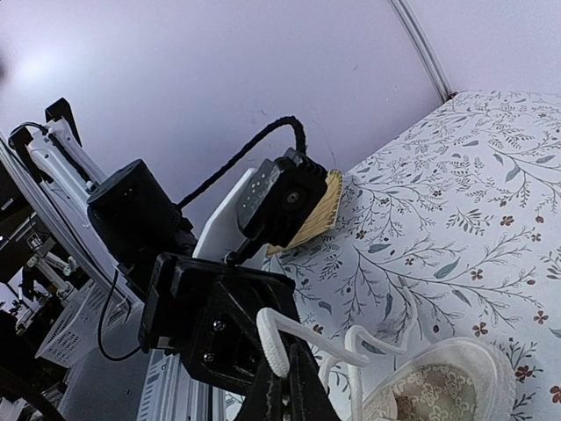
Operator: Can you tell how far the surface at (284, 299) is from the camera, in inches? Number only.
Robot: 6.6
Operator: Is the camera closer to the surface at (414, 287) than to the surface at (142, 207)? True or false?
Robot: False.
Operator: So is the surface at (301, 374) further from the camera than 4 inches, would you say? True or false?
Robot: False.
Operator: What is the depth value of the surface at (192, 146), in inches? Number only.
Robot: 25.2
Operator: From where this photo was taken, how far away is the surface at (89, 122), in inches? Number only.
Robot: 22.7
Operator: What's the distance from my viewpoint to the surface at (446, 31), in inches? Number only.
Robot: 20.7
